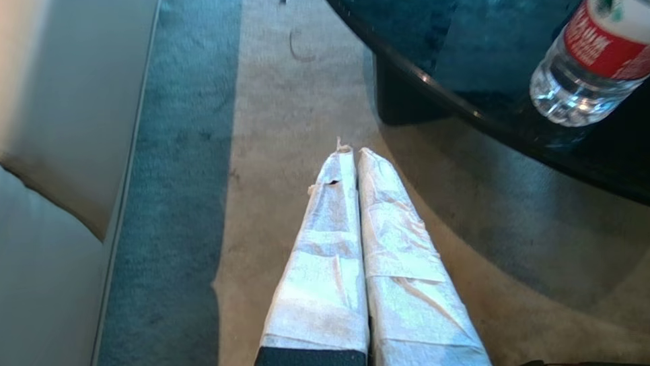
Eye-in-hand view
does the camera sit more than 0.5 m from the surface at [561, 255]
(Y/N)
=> Y
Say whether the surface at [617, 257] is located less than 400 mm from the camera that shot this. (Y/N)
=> N
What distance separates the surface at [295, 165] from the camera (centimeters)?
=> About 84 cm.
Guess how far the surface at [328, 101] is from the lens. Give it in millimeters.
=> The depth is 908 mm.
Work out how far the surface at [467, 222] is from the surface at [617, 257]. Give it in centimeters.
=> Around 26 cm, point to point.
